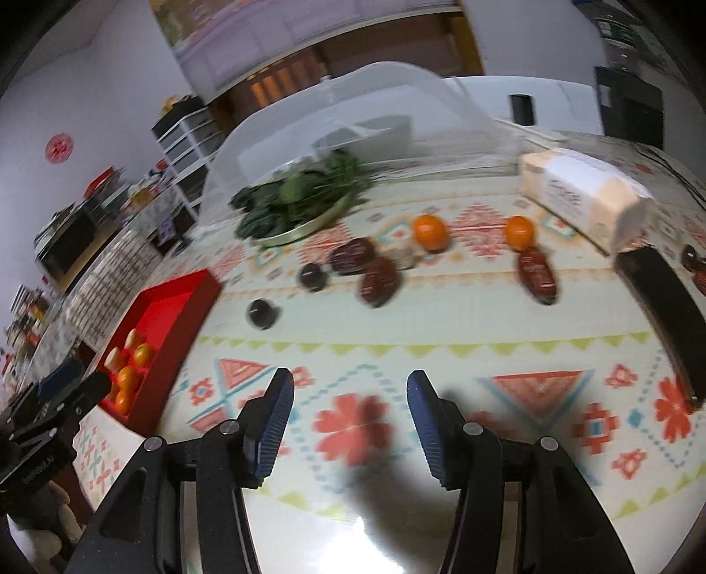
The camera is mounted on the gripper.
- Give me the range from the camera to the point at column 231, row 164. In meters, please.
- approximately 0.509 m
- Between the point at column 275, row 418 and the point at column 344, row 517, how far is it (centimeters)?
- approximately 9.6 cm
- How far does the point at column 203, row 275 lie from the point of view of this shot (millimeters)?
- approximately 342 mm
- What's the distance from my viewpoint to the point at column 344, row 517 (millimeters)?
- approximately 124 mm
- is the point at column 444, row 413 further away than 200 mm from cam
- no
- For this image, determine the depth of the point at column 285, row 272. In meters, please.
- approximately 0.317 m
